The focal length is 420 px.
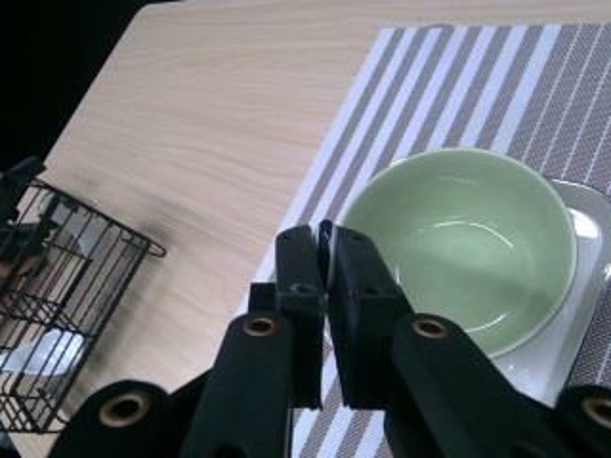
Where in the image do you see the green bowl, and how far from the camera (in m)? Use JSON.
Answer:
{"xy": [464, 237], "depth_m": 0.272}

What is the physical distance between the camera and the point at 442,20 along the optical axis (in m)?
0.37

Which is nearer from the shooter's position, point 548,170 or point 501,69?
point 548,170

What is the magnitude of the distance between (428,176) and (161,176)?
0.33 metres

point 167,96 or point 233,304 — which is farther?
point 167,96

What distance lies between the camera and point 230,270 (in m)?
0.37

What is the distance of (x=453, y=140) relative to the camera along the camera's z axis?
0.32 metres

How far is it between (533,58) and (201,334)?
344 mm

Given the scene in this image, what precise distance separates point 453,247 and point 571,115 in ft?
0.40

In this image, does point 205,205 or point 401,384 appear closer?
point 401,384

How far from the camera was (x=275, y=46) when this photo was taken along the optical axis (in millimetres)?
471

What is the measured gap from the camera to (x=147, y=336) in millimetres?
388

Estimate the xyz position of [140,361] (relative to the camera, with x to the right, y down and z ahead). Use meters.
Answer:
(-0.156, 0.125, 0.381)

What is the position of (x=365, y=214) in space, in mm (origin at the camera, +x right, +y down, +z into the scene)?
(37, -9, 262)

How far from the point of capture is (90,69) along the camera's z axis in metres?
0.85

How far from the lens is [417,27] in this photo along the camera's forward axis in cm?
38.3

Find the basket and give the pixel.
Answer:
[18,287]

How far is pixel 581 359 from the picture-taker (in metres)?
0.23
